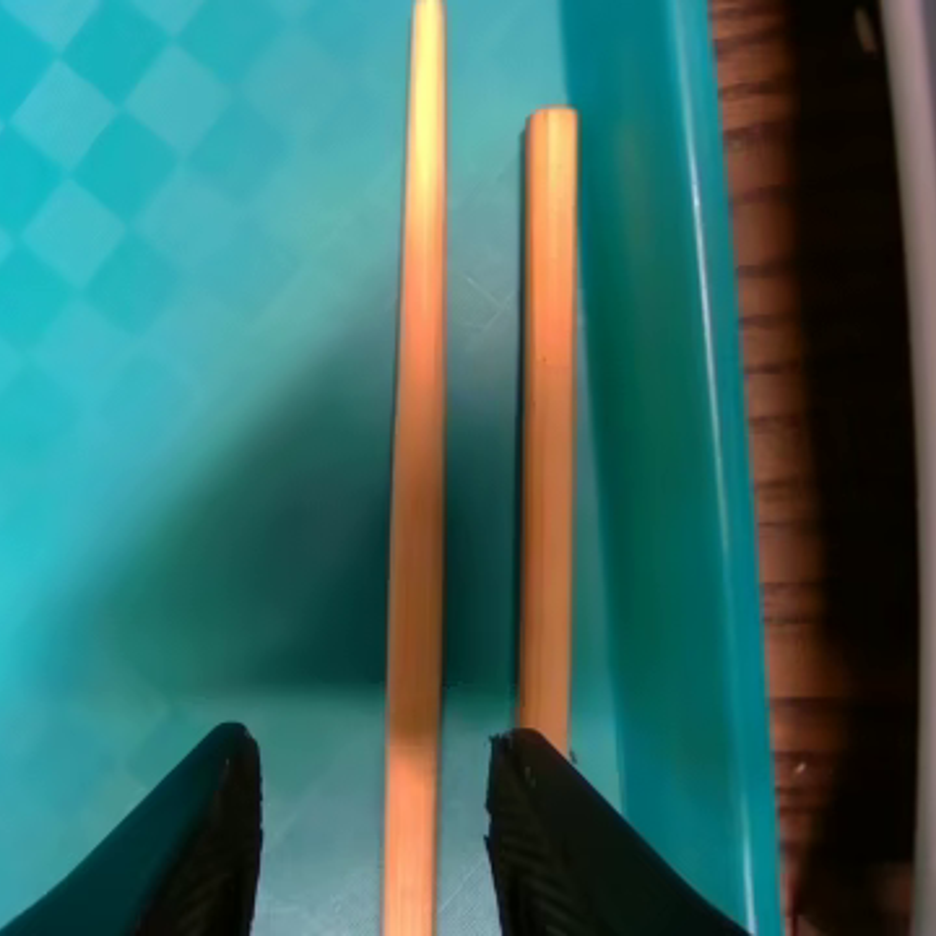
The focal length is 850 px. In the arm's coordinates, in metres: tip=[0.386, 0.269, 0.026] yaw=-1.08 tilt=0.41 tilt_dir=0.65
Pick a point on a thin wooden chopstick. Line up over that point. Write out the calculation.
Thin wooden chopstick: at (417, 445)
Spot straight below the gripper: (384, 704)
Error right in the image ≈ 0.005 m
Error up in the image ≈ 0.036 m
Image right, in the arm's axes = (cos(yaw), sin(yaw)) = (cos(-1.08), sin(-1.08)) = (0.471, -0.882)
Image up, in the arm's axes = (-sin(yaw), cos(yaw)) = (0.882, 0.471)
Move = error right × image right + error up × image up = 0.005 × (0.471, -0.882) + 0.036 × (0.882, 0.471) = (0.034, 0.013) m
New position = tip + move = (0.386, 0.269) + (0.034, 0.013) = (0.420, 0.282) m
Distance to move = √(0.034² + 0.013²) = 0.036 m
Lined up already (within 0.02 m)? 0.036 ≥ 0.02, so no
